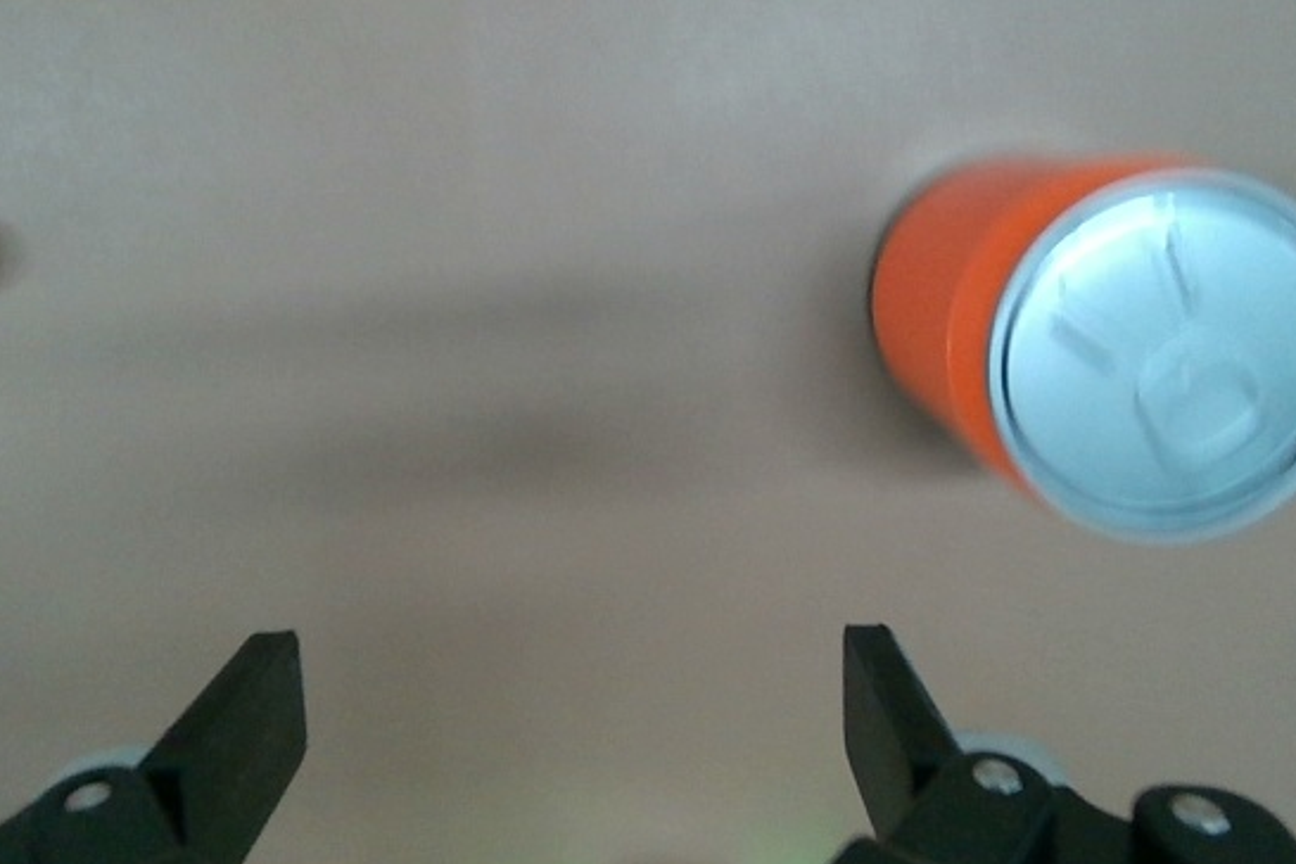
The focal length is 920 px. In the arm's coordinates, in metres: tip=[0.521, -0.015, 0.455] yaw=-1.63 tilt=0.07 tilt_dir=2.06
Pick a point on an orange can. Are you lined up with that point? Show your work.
Orange can: at (1128, 326)
Going straight down, the gripper lands at: (654, 287)
Gap right in the picture ~ 0.220 m
Gap up in the picture ~ 0.009 m, after correcting for the viewing angle (in raw pixels, the point is below the landing spot)
Picture right, in the arm's axes = (cos(yaw), sin(yaw)) = (cos(-1.63), sin(-1.63)) = (-0.059, -0.998)
Picture up, in the arm's axes = (-sin(yaw), cos(yaw)) = (0.998, -0.059)
Move = gap right * picture right + gap up * picture up = 0.220 * (-0.059, -0.998) + 0.009 * (0.998, -0.059) = (-0.004, -0.220) m
New position = tip + move = (0.521, -0.015) + (-0.004, -0.220) = (0.517, -0.235) m
Length of the move = sqrt((-0.004)**2 + (-0.220)**2) = 0.220 m
Lined up (within 0.02 m)? 0.220 >= 0.02, so no
